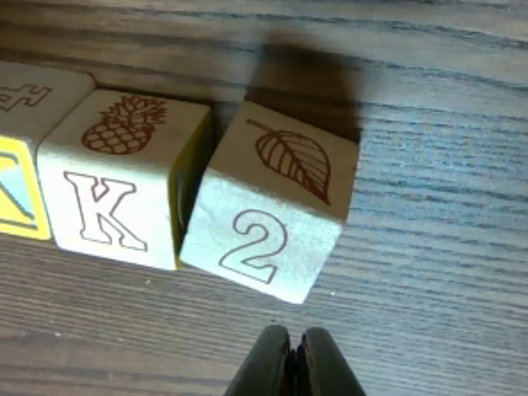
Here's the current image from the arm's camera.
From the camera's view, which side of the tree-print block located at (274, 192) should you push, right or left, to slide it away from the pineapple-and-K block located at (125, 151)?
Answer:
Left.
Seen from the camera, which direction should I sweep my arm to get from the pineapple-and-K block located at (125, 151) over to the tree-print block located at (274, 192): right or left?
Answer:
Right.
